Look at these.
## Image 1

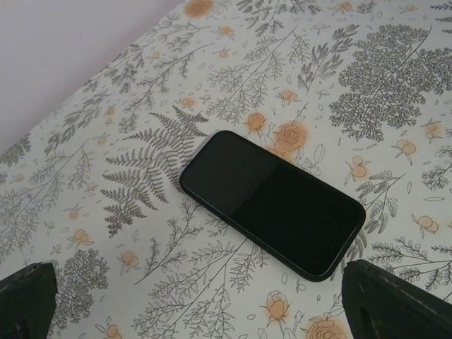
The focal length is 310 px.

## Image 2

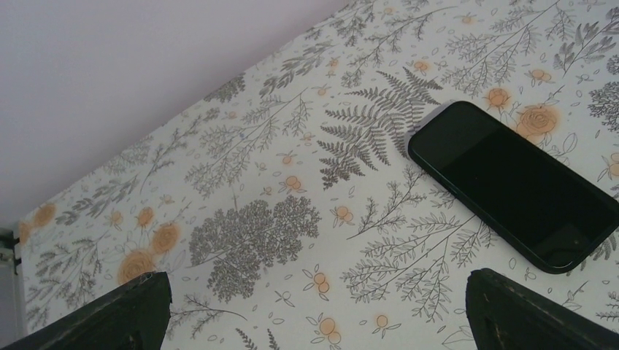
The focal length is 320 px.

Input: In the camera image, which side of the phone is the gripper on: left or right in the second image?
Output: left
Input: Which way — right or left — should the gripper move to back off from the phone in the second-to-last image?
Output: left
